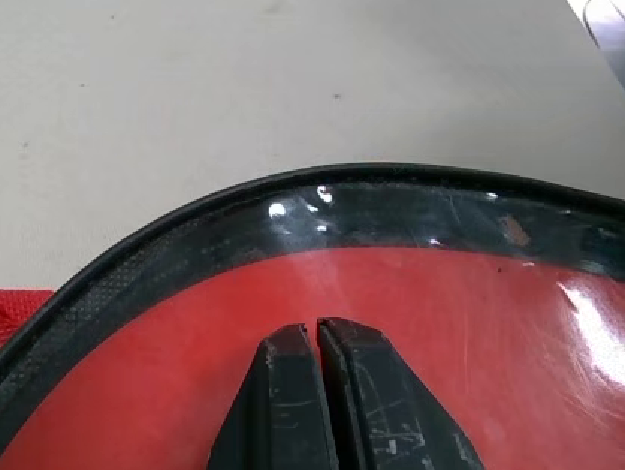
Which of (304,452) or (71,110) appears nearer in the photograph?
(304,452)

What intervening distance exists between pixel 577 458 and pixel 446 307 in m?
0.038

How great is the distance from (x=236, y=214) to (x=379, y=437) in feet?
0.256

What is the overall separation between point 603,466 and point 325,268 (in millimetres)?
65

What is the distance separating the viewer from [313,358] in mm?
83

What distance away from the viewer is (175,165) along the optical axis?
180mm

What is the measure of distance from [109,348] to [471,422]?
0.070 m

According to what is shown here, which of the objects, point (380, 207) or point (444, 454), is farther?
point (380, 207)

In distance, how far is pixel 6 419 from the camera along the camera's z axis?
9.9cm

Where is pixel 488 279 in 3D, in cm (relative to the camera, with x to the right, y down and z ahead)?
(3.8, 1.0, 13.4)

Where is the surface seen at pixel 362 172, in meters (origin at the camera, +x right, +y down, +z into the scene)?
(0.012, -0.014, 0.142)

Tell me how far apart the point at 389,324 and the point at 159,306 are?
0.048 metres

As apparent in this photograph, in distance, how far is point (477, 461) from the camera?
2.74 inches

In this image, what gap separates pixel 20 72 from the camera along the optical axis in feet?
0.725

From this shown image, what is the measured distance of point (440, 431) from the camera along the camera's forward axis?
0.233 feet

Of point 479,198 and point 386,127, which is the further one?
point 386,127

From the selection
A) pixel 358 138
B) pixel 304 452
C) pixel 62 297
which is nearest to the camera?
pixel 304 452

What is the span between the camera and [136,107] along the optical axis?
20.4 cm

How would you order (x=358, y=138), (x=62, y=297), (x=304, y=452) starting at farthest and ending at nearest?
(x=358, y=138) → (x=62, y=297) → (x=304, y=452)

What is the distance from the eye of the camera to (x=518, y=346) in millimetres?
122

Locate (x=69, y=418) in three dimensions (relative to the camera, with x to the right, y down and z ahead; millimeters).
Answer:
(-44, 34, 102)

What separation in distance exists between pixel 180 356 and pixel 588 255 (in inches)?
3.63

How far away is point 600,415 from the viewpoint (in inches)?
4.43
